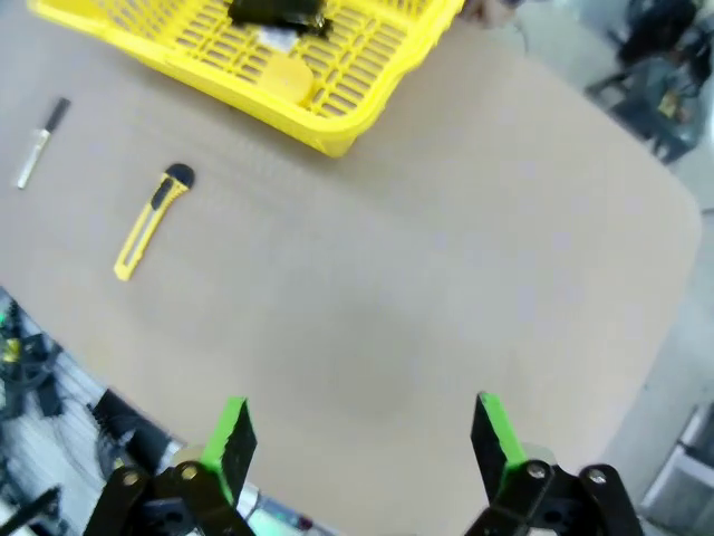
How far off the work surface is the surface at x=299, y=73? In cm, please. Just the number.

3.0

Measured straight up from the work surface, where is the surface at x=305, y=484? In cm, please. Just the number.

0.0

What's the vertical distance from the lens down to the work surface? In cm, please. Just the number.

40.6

